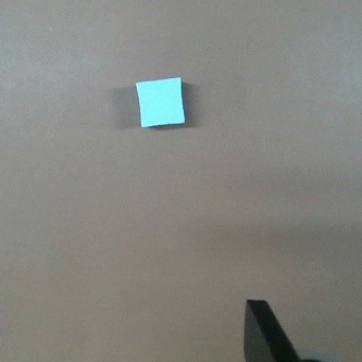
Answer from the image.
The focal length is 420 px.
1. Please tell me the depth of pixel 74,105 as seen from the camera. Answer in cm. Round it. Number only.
62
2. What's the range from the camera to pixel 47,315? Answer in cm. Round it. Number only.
66
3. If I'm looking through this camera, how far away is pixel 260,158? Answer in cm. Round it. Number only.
64
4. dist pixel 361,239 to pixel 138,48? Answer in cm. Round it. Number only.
44
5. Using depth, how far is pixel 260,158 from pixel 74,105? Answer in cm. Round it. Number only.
29
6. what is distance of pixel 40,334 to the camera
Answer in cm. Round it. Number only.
66
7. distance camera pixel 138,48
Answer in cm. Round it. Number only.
61
